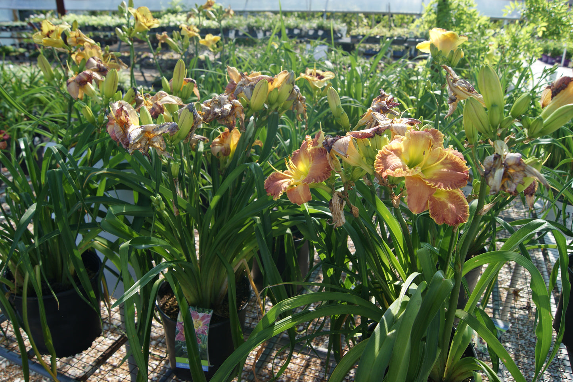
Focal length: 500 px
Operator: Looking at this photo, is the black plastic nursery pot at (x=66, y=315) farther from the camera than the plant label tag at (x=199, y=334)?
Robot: Yes
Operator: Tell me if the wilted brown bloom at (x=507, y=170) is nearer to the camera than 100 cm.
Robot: Yes
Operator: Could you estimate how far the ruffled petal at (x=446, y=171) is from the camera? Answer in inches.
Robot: 26.0
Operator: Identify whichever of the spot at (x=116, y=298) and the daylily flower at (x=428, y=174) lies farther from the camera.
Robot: spot at (x=116, y=298)
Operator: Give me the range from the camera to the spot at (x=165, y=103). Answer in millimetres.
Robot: 908
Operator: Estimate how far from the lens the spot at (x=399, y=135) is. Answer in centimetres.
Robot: 70.3
